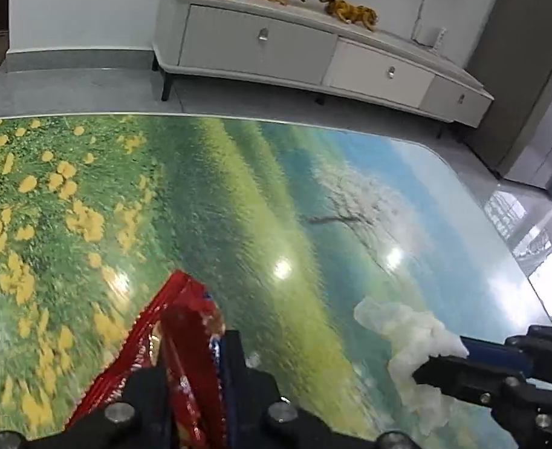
Between the spot at pixel column 488, row 284 and the spot at pixel column 157, row 5, the more distant from the lens is the spot at pixel column 157, row 5.
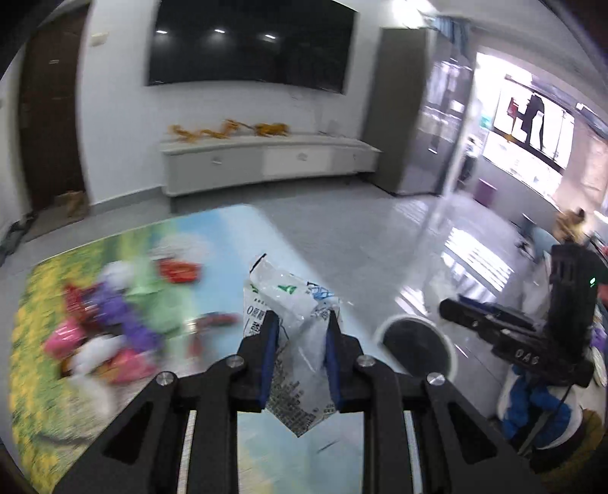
Between the spot at pixel column 219, row 130 and the spot at pixel column 417, row 219, the more distant from the lens is the spot at pixel column 417, row 219.
